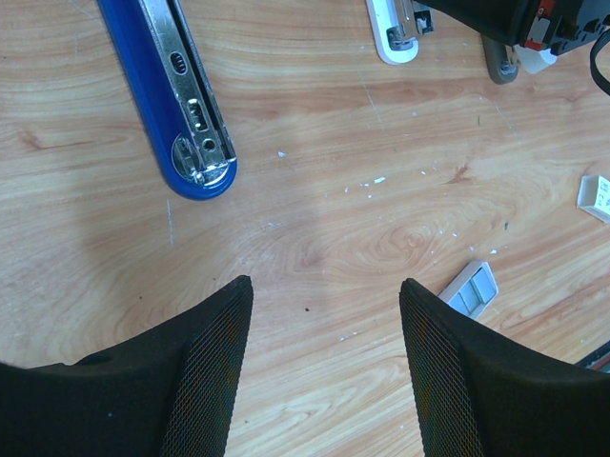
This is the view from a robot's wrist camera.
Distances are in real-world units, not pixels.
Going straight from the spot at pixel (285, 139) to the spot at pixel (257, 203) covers 4 cm.
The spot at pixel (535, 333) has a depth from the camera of 35 cm.
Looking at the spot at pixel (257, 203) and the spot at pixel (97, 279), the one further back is the spot at pixel (257, 203).
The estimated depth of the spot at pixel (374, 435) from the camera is 27 cm.
